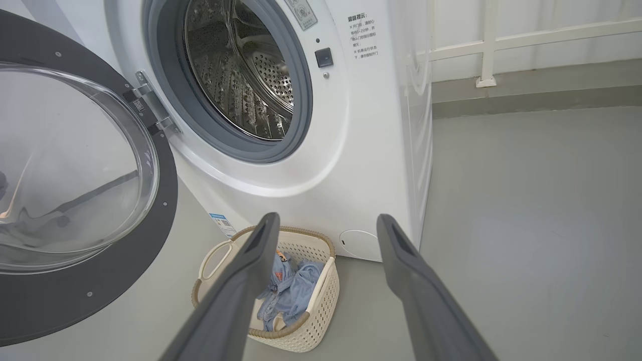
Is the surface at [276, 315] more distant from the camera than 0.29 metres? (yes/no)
Yes.

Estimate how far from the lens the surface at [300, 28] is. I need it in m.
Roughly 0.310 metres.

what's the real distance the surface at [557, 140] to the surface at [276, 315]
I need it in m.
Roughly 0.897 metres.

